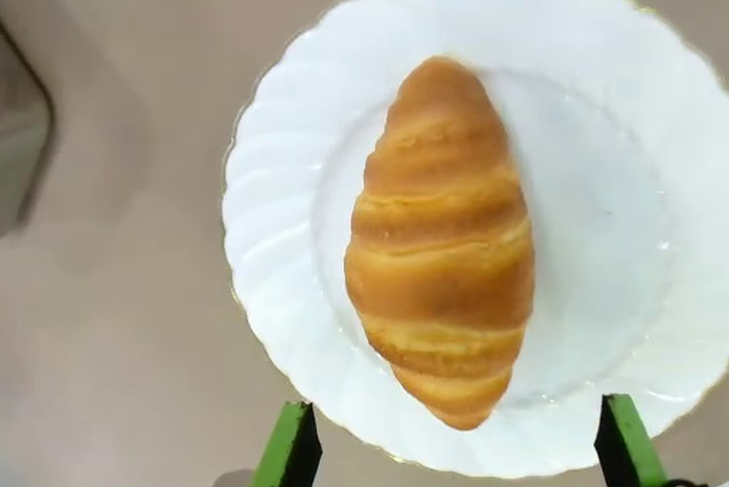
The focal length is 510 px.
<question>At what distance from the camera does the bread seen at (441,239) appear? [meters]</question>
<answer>Around 0.159 m.</answer>
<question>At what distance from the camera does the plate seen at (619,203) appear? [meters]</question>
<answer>Around 0.180 m.</answer>
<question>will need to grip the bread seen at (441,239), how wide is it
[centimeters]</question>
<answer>Around 6.3 cm.</answer>
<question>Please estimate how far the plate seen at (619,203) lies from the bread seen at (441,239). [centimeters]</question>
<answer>Around 7.1 cm.</answer>
